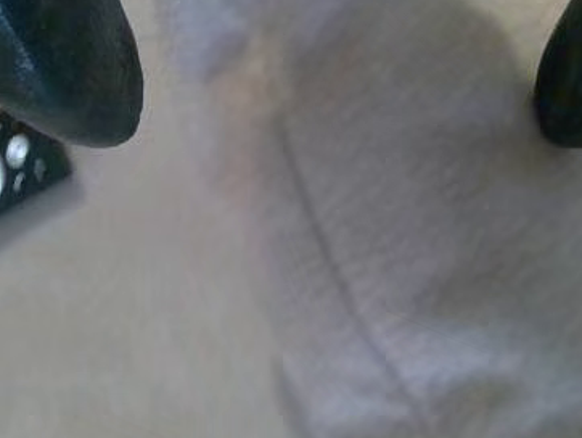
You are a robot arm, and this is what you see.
Depth order question: does the spot at (357, 321) come after the spot at (52, 337) going away from the camera?
no
